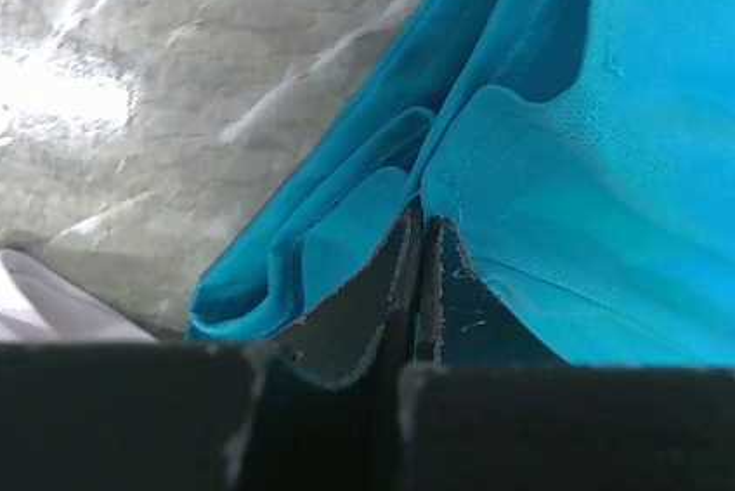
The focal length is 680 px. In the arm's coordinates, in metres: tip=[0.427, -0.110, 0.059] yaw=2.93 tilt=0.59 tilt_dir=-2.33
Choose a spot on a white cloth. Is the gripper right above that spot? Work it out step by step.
White cloth: at (11, 301)
Spot straight below the gripper: (395, 175)
Error right in the image ≈ -0.096 m
Error up in the image ≈ -0.025 m
Image right, in the arm's axes = (cos(yaw), sin(yaw)) = (cos(2.93), sin(2.93)) = (-0.978, 0.210)
Image up, in the arm's axes = (-sin(yaw), cos(yaw)) = (-0.210, -0.978)
Move = error right × image right + error up × image up = -0.096 × (-0.978, 0.210) + (-0.025) × (-0.210, -0.978) = (0.099, 0.004) m
New position = tip + move = (0.427, -0.110) + (0.099, 0.004) = (0.526, -0.106) m
Distance to move = √(0.099² + 0.004²) = 0.099 m
Lined up (within 0.02 m)? 0.099 ≥ 0.02, so no
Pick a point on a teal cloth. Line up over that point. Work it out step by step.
Teal cloth: at (676, 176)
Spot straight below the gripper: (395, 175)
Error right in the image ≈ 0.086 m
Error up in the image ≈ -0.010 m
Image right, in the arm's axes = (cos(yaw), sin(yaw)) = (cos(2.93), sin(2.93)) = (-0.978, 0.210)
Image up, in the arm's axes = (-sin(yaw), cos(yaw)) = (-0.210, -0.978)
Move = error right × image right + error up × image up = 0.086 × (-0.978, 0.210) + (-0.010) × (-0.210, -0.978) = (-0.082, 0.028) m
New position = tip + move = (0.427, -0.110) + (-0.082, 0.028) = (0.345, -0.082) m
Distance to move = √((-0.082)² + 0.028²) = 0.087 m
Lined up already (within 0.02 m)? 0.087 ≥ 0.02, so no
